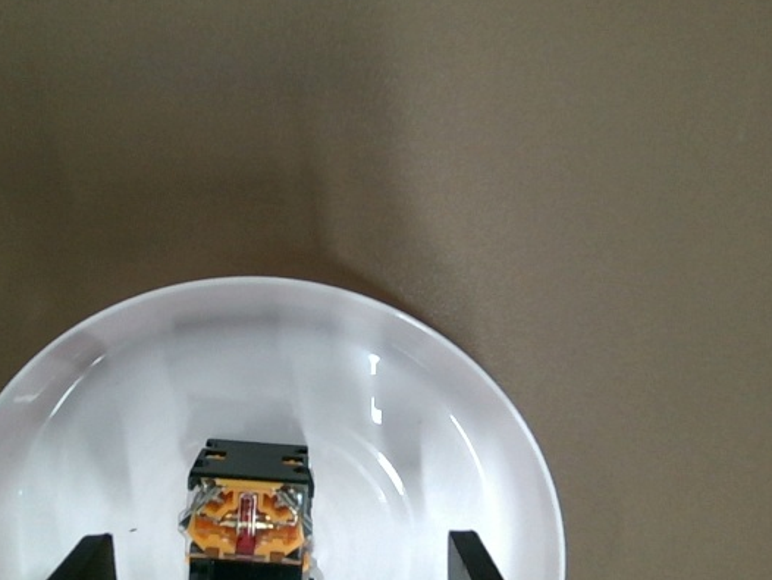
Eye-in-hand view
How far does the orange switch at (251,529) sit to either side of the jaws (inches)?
0.3 inches to the left
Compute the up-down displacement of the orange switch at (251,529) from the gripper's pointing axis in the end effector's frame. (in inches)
0.3 inches up
